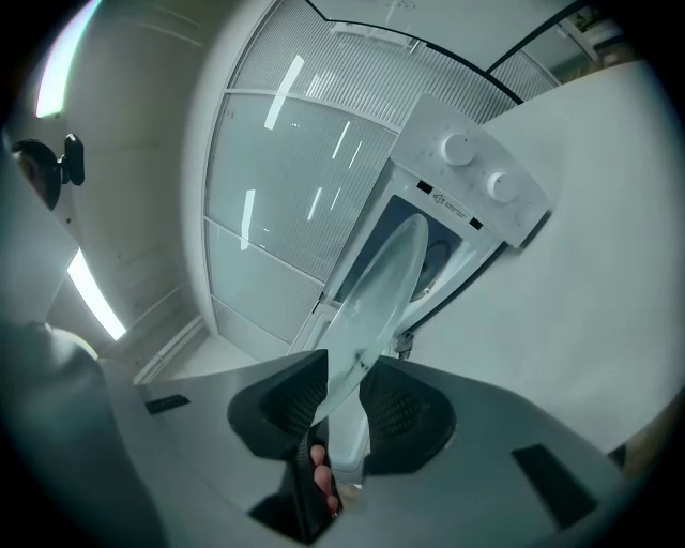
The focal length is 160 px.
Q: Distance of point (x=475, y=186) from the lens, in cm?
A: 15.7 cm
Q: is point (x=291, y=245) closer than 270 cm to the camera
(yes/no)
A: yes
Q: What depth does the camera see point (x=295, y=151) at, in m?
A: 0.777 m
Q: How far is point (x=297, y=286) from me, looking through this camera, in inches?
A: 49.9 in
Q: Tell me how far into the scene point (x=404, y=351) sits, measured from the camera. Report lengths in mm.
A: 355 mm
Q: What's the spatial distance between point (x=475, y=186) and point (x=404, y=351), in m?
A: 0.359 m
